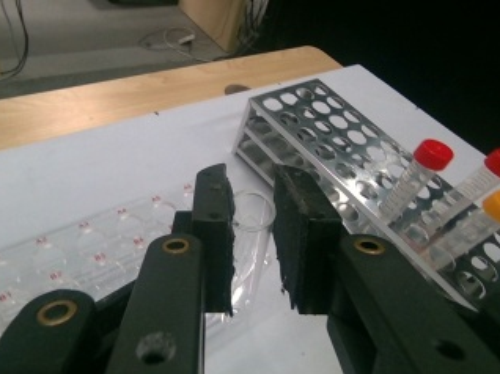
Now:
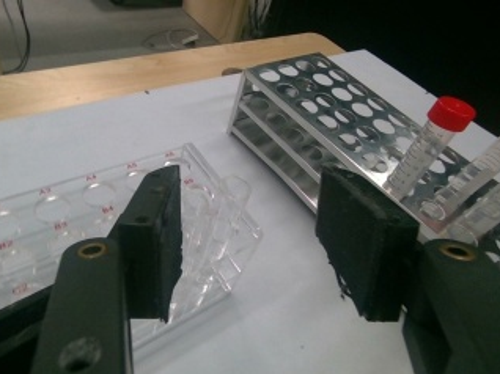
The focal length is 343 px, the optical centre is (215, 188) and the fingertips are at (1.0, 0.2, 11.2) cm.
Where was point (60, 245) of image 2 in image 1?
[101, 274]
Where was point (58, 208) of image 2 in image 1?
[96, 240]
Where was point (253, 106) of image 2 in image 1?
[256, 129]
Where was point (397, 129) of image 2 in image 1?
[387, 156]
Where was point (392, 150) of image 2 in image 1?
[383, 177]
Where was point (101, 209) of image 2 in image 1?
[132, 241]
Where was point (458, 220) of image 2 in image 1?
[438, 243]
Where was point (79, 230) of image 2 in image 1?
[115, 260]
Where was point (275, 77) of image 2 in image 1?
[278, 106]
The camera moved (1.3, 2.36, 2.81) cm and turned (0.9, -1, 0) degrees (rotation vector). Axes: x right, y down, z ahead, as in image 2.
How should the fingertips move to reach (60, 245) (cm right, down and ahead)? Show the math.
Match in image 1: (101, 274)
Lens distortion: small
Without the rotation = (101, 274) rotated by (-0.9, 1, 0) degrees = (107, 279)
Shift in x = 107 - 60 = 47 px
Pixels from centre = 107 - 215 = -108 px
Depth = (focal length * move right - pixels from centre * move ahead) / shift = (343 * 1.3 - (-108) * 2.81) / 47 = (445.9 - (-303.48)) / 47 = 749.38 / 47 = 15.9 cm
Right of the camera = (x - centre x) * depth / focal length = (60 - 215) * 15.9 / 343 = -7.2 cm
Down from the camera = (y - centre y) * depth / focal length = (245 - 188) * 15.9 / 343 = 2.6 cm
Offset = (right, down, depth) - fingertips = (-7.2, 2.6, 15.9) - (1.0, 0.2, 11.2) = (-8.2, 2.4, 4.7) cm
Would closing now pinch that exact spot? no
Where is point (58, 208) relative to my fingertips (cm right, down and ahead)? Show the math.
Match in image 1: (96, 240)
Lens distortion: small
Without the rotation = (96, 240) rotated by (-0.9, 1, 0) degrees = (102, 245)
Shift in x = 102 - 58 = 44 px
Pixels from centre = 102 - 215 = -113 px
Depth = (focal length * move right - pixels from centre * move ahead) / shift = (343 * 1.3 - (-113) * 2.81) / 44 = (445.9 - (-317.53)) / 44 = 763.43 / 44 = 17.4 cm
Right of the camera = (x - centre x) * depth / focal length = (58 - 215) * 17.4 / 343 = -8.0 cm
Down from the camera = (y - centre y) * depth / focal length = (208 - 188) * 17.4 / 343 = 1.0 cm
Offset = (right, down, depth) - fingertips = (-8.0, 1.0, 17.4) - (1.0, 0.2, 11.2) = (-9.0, 0.8, 6.2) cm
Would closing now pinch that exact spot? no
